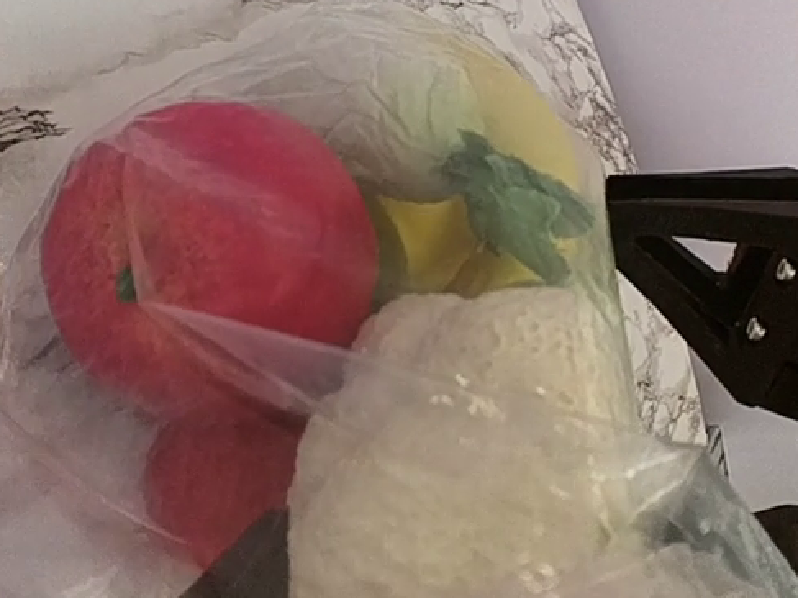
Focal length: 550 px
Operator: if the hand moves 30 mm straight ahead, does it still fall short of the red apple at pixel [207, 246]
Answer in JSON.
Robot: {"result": true}
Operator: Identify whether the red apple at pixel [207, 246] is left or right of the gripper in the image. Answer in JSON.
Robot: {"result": "left"}
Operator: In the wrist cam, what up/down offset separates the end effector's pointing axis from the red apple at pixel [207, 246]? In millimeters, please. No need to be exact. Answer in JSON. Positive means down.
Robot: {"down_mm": -32}
